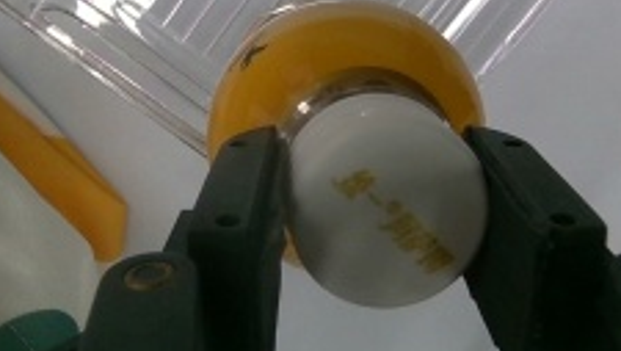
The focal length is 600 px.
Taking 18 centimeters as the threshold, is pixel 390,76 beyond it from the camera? No
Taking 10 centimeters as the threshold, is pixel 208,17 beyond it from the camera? Yes
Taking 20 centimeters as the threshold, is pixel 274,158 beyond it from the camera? No
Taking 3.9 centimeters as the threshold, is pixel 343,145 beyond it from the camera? Yes
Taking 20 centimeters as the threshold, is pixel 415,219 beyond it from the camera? No
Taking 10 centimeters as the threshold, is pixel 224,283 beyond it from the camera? No
